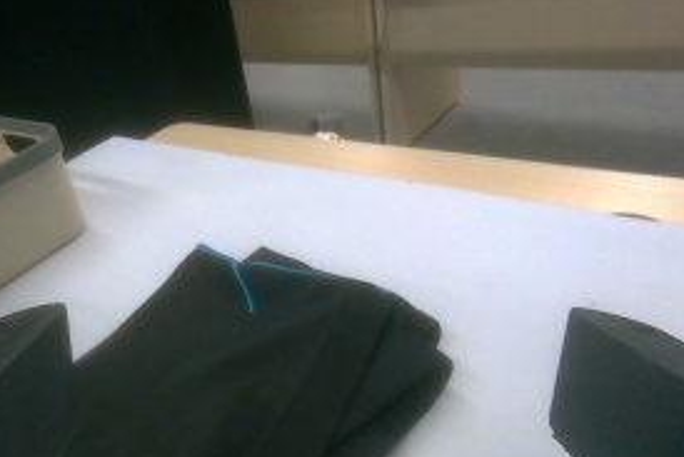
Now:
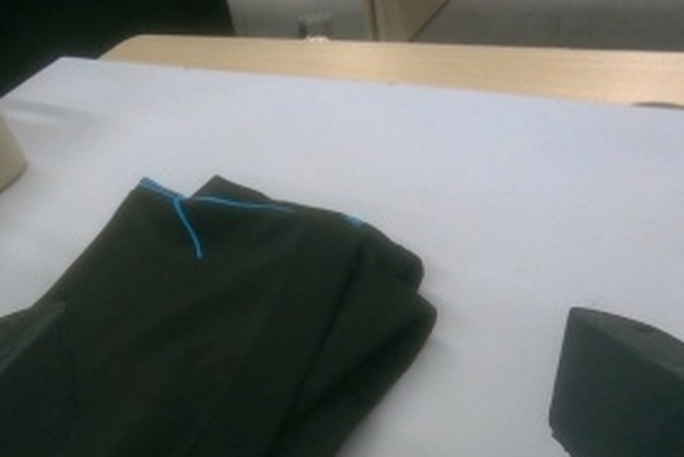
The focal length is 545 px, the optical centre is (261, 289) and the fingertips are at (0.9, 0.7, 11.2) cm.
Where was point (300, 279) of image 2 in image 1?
[342, 332]
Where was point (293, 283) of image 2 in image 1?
[336, 334]
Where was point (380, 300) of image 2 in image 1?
[407, 353]
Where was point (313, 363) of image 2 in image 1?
[353, 398]
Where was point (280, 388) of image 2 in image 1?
[327, 416]
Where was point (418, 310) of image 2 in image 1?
[437, 363]
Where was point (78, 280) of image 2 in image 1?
[142, 323]
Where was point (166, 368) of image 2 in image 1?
[227, 397]
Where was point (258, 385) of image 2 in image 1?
[308, 413]
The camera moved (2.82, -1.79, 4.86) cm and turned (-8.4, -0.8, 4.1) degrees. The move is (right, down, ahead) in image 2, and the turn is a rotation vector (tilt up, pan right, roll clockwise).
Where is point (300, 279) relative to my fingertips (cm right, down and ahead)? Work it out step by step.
Match in image 1: (342, 332)
Lens distortion: small
Without the rotation = (342, 332) rotated by (8.4, 0.8, -4.1) degrees = (350, 246)
Disparity in x = 350 - 300 = 50 px
Pixels from centre = 350 - 261 = 89 px
Depth = (focal length * move right - pixels from centre * move ahead) / disparity = (545 * 2.82 - 89 * 4.86) / 50 = (1536.9 - 432.54) / 50 = 1104.36 / 50 = 22.1 cm
Right of the camera = (x - centre x) * depth / focal length = (300 - 261) * 22.1 / 545 = 1.6 cm
Down from the camera = (y - centre y) * depth / focal length = (279 - 289) * 22.1 / 545 = -0.4 cm
Offset = (right, down, depth) - fingertips = (1.6, -0.4, 22.1) - (0.9, 0.7, 11.2) = (0.7, -1.1, 10.9) cm
Would the fingertips close on that exact spot? no
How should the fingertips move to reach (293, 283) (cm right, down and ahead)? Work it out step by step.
Match in image 1: (336, 334)
Lens distortion: small
Without the rotation = (336, 334) rotated by (8.4, 0.8, -4.1) degrees = (344, 248)
Disparity in x = 344 - 293 = 51 px
Pixels from centre = 344 - 261 = 83 px
Depth = (focal length * move right - pixels from centre * move ahead) / disparity = (545 * 2.82 - 83 * 4.86) / 51 = (1536.9 - 403.38) / 51 = 1133.52 / 51 = 22.2 cm
Right of the camera = (x - centre x) * depth / focal length = (293 - 261) * 22.2 / 545 = 1.3 cm
Down from the camera = (y - centre y) * depth / focal length = (283 - 289) * 22.2 / 545 = -0.2 cm
Offset = (right, down, depth) - fingertips = (1.3, -0.2, 22.2) - (0.9, 0.7, 11.2) = (0.4, -0.9, 11.0) cm
Would the fingertips close on that exact spot? no
